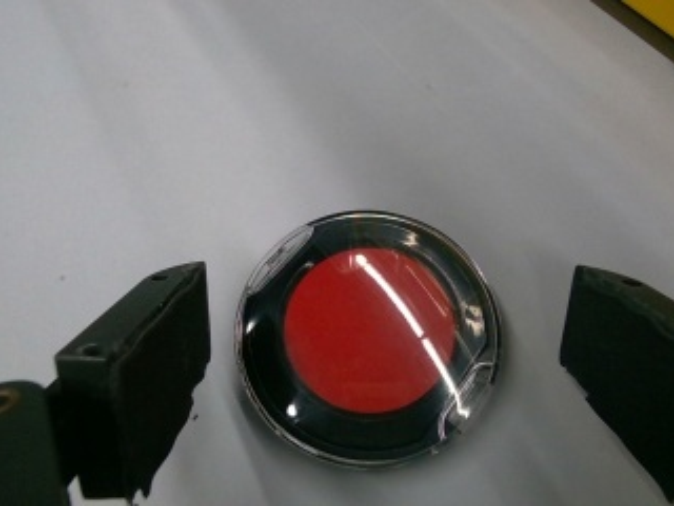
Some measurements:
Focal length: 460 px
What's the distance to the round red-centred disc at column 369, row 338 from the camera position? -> around 11.0 cm
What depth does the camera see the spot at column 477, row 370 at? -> around 10.7 cm
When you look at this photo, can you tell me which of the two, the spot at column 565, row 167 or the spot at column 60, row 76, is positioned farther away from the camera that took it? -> the spot at column 60, row 76
